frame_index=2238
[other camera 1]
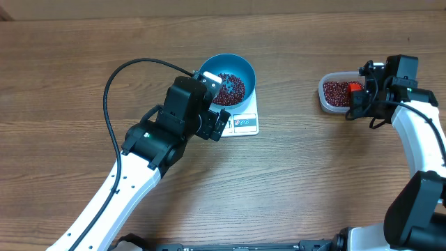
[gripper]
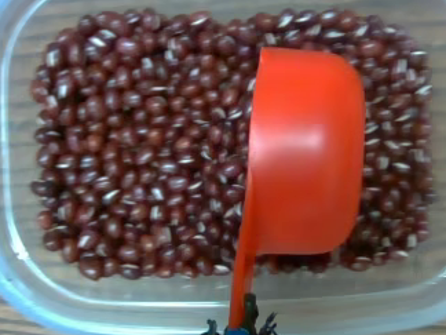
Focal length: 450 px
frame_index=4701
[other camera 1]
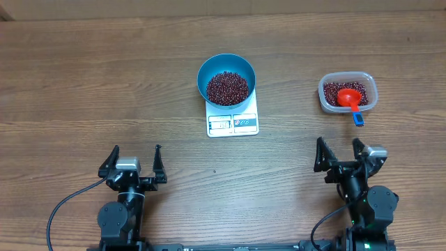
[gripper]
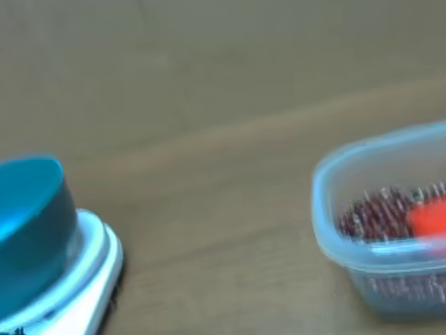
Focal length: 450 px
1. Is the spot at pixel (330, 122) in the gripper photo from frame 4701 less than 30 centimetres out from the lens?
no
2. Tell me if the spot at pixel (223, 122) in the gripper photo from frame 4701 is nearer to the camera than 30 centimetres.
no
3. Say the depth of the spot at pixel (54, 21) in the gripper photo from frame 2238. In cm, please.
19.3 centimetres
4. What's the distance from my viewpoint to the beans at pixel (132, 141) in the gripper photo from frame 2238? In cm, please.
15.4 centimetres
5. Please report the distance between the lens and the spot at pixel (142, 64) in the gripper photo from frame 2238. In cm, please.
15.7 centimetres
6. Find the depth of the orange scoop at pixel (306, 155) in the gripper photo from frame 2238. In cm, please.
10.9 centimetres
